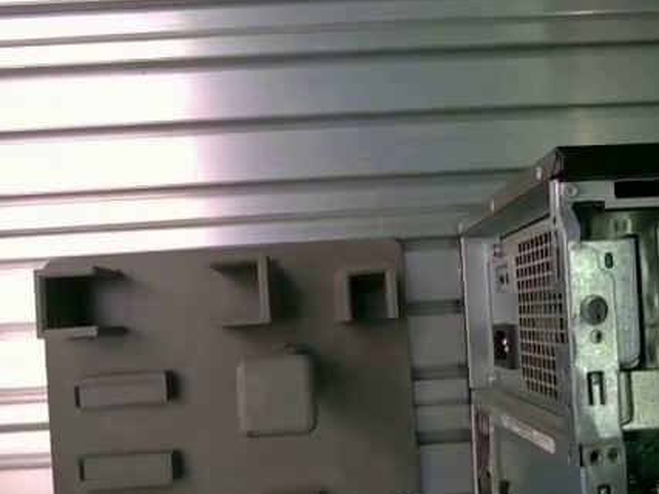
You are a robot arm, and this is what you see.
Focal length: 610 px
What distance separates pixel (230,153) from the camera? Pixel (230,153) is at a depth of 38.7 cm.
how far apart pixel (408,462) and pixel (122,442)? Between pixel (408,462) and pixel (122,442), the distance is 17.2 cm.
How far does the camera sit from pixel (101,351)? From the lens, pixel (101,351) is about 36.7 cm away.
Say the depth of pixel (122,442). From the viewpoint of this photo, pixel (122,442) is 35.9 cm away.
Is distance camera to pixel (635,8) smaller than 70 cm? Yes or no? Yes
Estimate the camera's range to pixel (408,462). The distance between the camera and pixel (408,462) comes out to 35.9 cm.
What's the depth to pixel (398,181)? From the viewpoint of this photo, pixel (398,181) is 38.4 cm away.
